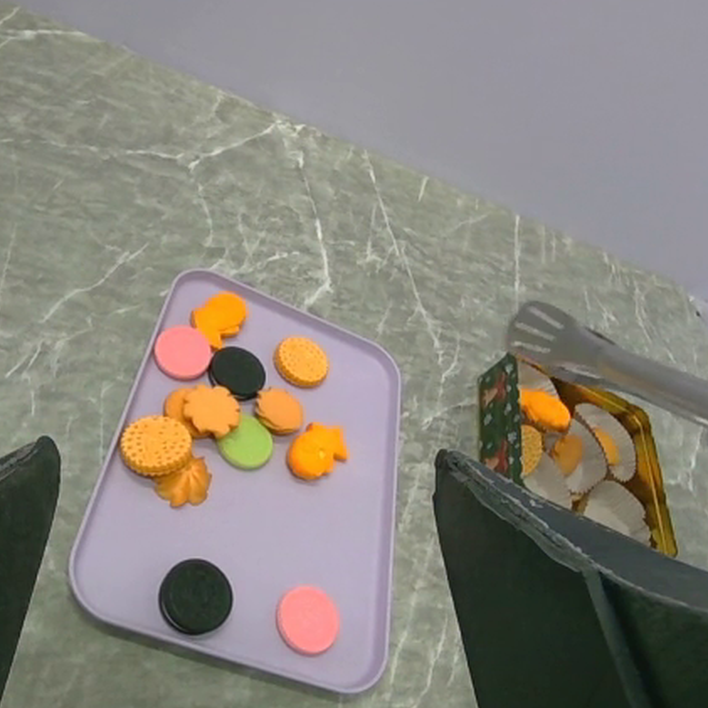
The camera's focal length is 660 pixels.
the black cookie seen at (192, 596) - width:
4.5 cm
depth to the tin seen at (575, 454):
62.1 cm
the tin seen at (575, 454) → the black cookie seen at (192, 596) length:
40.5 cm
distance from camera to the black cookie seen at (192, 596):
40.7 cm
